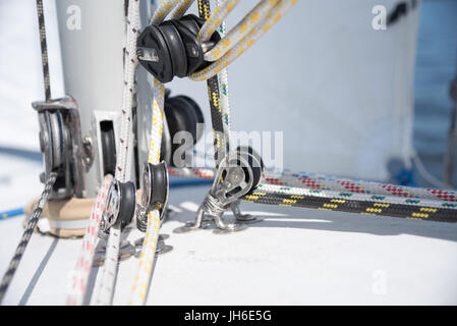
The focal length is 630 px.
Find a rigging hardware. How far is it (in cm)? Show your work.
Location: (228, 191)
Endpoints: (182, 232), (251, 154)
Apparent span = √((251 − 182)² + (232 − 154)²) = 104 px
Physical span ≈ 9.1 cm
Depth = focal length × physical span / apparent span = 630 × 9.1 / 104 = 55.1 cm
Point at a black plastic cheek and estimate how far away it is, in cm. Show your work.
Location: (162, 53)
Endpoints: (147, 26), (166, 82)
Apparent span = √((166 − 147)² + (82 − 26)²) = 59 px
Physical span ≈ 4.7 cm
Depth = focal length × physical span / apparent span = 630 × 4.7 / 59 = 50.2 cm
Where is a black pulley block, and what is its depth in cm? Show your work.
Location: (172, 48)
Endpoints: (139, 62), (216, 32)
Apparent span = √((216 − 139)² + (62 − 32)²) = 83 px
Physical span ≈ 6.5 cm
Depth = focal length × physical span / apparent span = 630 × 6.5 / 83 = 49.3 cm
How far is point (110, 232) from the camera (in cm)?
49.4
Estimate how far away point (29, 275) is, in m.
0.486
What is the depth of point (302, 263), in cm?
49.4
